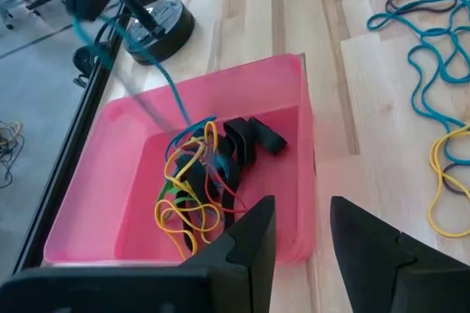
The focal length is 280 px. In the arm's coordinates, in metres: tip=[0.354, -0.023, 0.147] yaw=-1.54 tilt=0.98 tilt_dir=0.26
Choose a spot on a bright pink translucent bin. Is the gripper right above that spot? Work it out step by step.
Bright pink translucent bin: pixel (106, 230)
Going straight down, the gripper lands at: (351, 277)
Gap right in the image ≈ -0.258 m
Gap up in the image ≈ 0.062 m
Image right, in the arm's axes = (cos(yaw), sin(yaw)) = (cos(-1.54), sin(-1.54)) = (0.031, -1.000)
Image up, in the arm's axes = (-sin(yaw), cos(yaw)) = (1.000, 0.031)
Move = gap right · image right + gap up · image up = -0.258 · (0.031, -1.000) + 0.062 · (1.000, 0.031) = (0.054, 0.260) m
Target = tip + move = (0.354, -0.023) + (0.054, 0.260) = (0.408, 0.237) m
Length of the move = √(0.054² + 0.260²) = 0.266 m
Lined up (within 0.02 m)? 0.266 ≥ 0.02, so no
